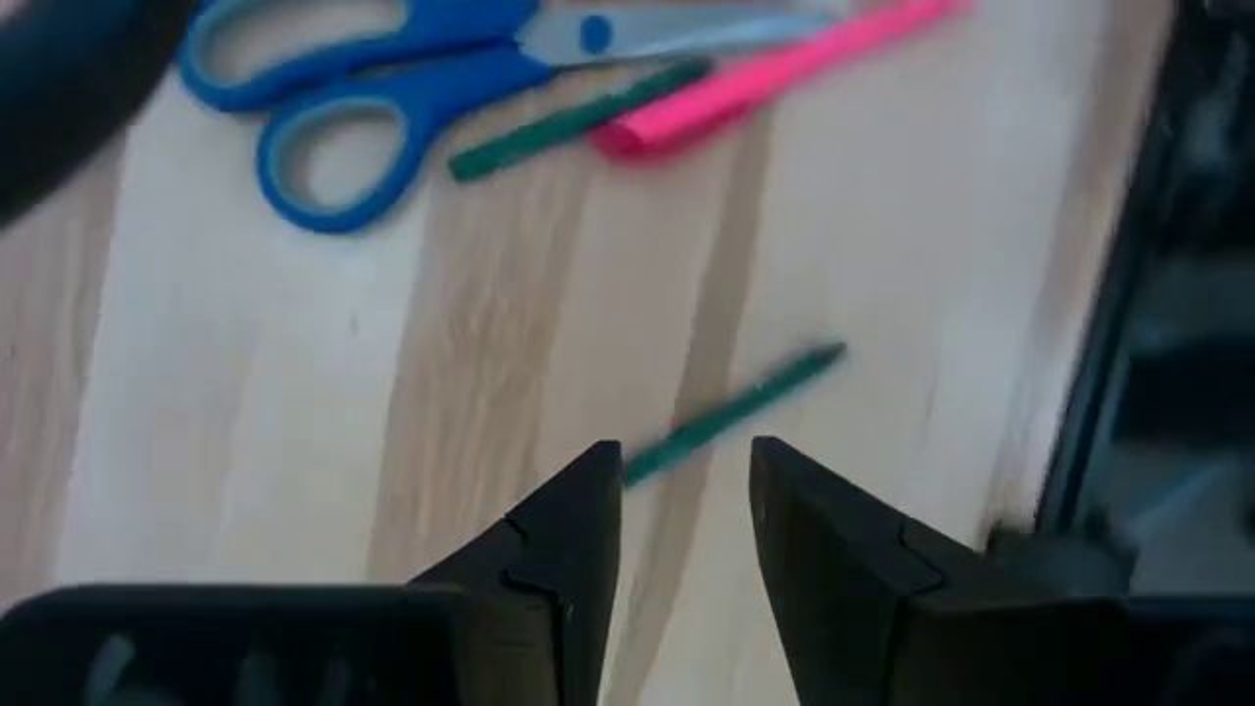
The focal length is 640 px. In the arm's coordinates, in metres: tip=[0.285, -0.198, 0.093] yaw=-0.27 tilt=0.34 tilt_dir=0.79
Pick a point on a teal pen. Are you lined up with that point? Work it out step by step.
Teal pen: at (808, 365)
Going straight down, the gripper lands at: (611, 402)
Error right in the picture ≈ 0.066 m
Error up in the picture ≈ 0.011 m
Picture right, in the arm's axes = (cos(yaw), sin(yaw)) = (cos(-0.27), sin(-0.27)) = (0.964, -0.267)
Picture up, in the arm's axes = (-sin(yaw), cos(yaw)) = (0.267, 0.964)
Move = error right × picture right + error up × picture up = 0.066 × (0.964, -0.267) + 0.011 × (0.267, 0.964) = (0.067, -0.007) m
New position = tip + move = (0.285, -0.198) + (0.067, -0.007) = (0.352, -0.205) m
Length of the move = √(0.067² + (-0.007)²) = 0.067 m
Lined up (within 0.02 m)? 0.067 ≥ 0.02, so no
